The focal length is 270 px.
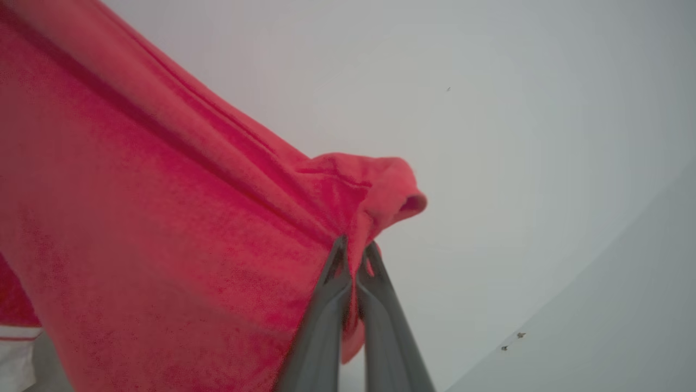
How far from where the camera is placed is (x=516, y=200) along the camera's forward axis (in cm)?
40.5

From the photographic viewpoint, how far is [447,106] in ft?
1.266

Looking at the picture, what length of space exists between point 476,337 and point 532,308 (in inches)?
3.76

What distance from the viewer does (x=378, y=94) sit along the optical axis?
381 millimetres

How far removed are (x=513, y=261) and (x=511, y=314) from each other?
96mm

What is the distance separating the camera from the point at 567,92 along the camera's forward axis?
37.7 centimetres

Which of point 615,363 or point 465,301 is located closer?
point 465,301

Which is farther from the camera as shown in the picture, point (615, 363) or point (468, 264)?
point (615, 363)

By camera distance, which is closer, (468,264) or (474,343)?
(468,264)

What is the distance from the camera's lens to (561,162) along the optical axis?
39.6 cm

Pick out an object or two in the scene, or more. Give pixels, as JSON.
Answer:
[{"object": "garment", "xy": [163, 218]}]

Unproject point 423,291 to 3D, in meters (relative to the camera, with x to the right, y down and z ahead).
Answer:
(0.106, 0.134, 0.377)

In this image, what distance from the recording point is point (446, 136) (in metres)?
0.391

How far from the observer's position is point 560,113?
0.382 metres

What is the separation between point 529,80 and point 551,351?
0.449 metres

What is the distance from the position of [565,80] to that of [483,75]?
11.7cm

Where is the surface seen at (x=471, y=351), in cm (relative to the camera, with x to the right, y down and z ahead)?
(20.4, 26.0, 44.2)

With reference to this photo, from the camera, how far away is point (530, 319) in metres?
0.430
